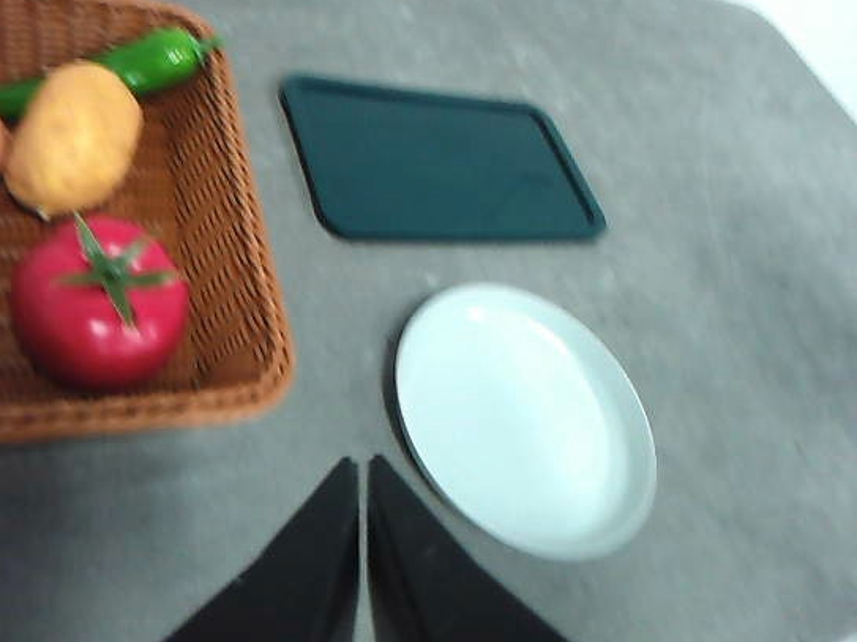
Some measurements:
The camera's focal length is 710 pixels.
The grey-white round plate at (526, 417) is positioned to the gripper's right.
The green pepper is positioned to the gripper's left.
The glossy red tomato is positioned to the gripper's left.
The brown wicker basket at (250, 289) is positioned to the gripper's left.
The orange-brown fruit is positioned to the gripper's left.
